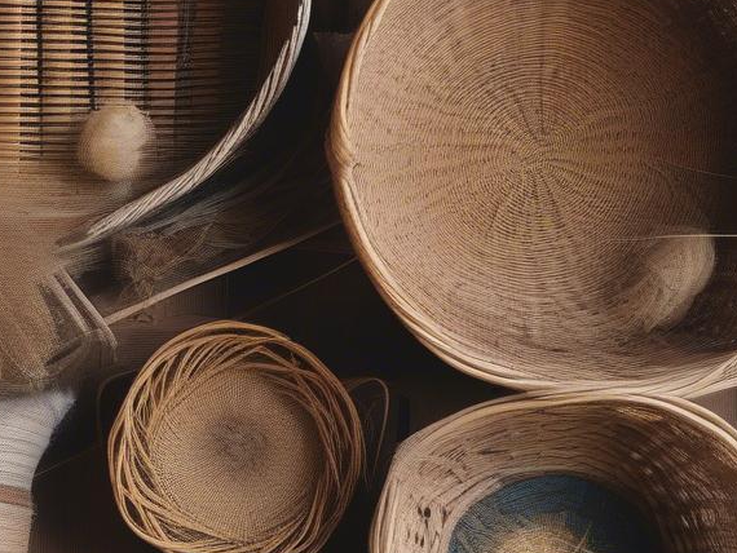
### Estimate the camera's range to the spot at pixel (653,403).
about 4.9 ft

### Is the beige yarn ball near (670,281) more distant from the camera than 10 ft? (yes/no)
no

### Camera distance of the spot at pixel (630,7)?
about 5.4 ft

### Work out how far the spot at pixel (339,319) is from the camera's viewpoint.
about 5.4 ft

### Where along the depth axis is the spot at pixel (27,5), counting from the camera?
about 5.3 ft

### Give an estimate of the distance between the spot at pixel (630,7) and the beige yarn ball near (670,281).
about 0.8 ft

